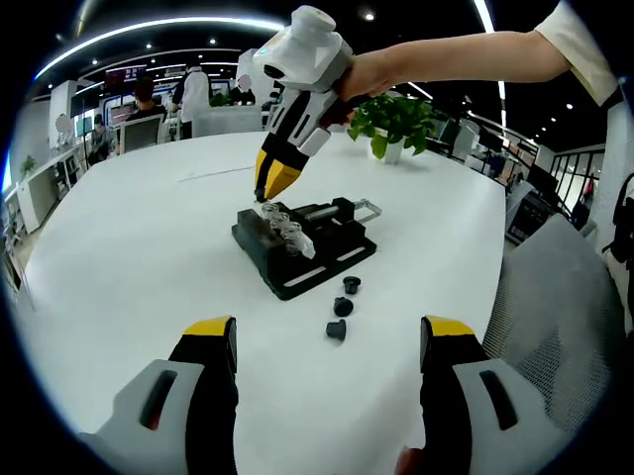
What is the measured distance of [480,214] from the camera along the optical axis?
515 mm

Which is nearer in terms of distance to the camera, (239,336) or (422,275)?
(239,336)

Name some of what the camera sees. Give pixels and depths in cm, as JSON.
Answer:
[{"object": "potted plant", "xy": [396, 125], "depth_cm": 63.9}]

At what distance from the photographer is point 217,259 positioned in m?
0.22

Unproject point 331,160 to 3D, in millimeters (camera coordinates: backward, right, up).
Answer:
(-669, 25, 230)

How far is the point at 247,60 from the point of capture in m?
3.14

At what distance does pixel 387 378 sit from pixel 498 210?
32.34 inches

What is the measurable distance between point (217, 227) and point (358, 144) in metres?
0.94

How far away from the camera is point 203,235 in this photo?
0.26 m

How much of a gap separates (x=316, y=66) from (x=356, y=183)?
1.268 ft

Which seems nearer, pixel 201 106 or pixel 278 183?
pixel 278 183

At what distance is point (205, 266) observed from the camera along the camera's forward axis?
21.0 centimetres

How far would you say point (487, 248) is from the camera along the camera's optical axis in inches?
13.42

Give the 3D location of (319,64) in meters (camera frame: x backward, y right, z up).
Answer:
(-0.136, -0.004, 0.140)

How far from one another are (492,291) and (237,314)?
34.4cm

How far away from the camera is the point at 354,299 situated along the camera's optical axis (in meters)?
0.21

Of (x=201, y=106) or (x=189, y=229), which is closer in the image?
(x=189, y=229)

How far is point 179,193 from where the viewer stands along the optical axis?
1.168 feet
